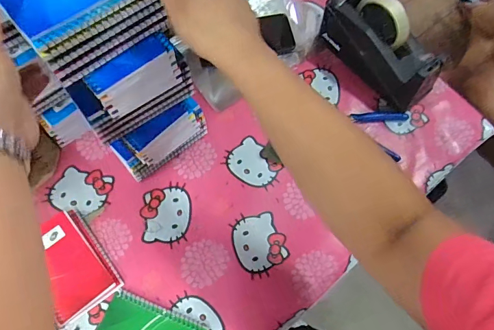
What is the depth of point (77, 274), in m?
0.516
